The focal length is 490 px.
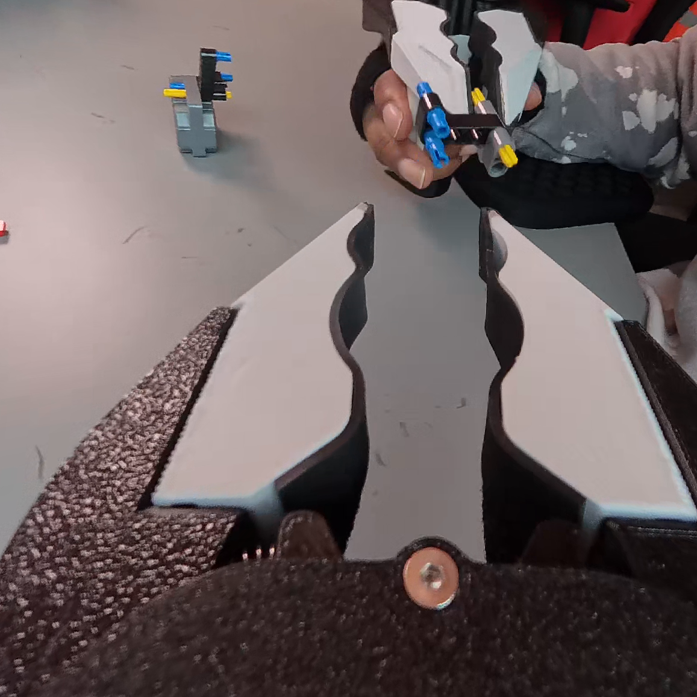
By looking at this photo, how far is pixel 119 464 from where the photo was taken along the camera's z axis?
77 mm

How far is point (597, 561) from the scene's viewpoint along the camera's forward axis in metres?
0.067

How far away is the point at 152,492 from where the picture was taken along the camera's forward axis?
7.3cm

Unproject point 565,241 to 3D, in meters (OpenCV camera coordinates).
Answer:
(0.162, -0.080, 0.330)

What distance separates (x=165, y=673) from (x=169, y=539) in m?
0.016

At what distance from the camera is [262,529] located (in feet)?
0.236

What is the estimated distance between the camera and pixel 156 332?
24.7 centimetres

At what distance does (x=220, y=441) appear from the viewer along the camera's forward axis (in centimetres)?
7.7

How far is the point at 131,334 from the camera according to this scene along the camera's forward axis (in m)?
0.246

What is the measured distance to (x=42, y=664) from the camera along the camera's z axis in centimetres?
6.0

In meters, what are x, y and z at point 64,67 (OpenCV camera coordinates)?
(-0.206, -0.211, 0.365)

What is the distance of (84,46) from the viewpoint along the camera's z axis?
38.6 centimetres

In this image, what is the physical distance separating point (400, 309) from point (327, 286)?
17.5cm

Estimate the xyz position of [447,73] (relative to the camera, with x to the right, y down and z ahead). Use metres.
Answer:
(0.037, -0.103, 0.163)
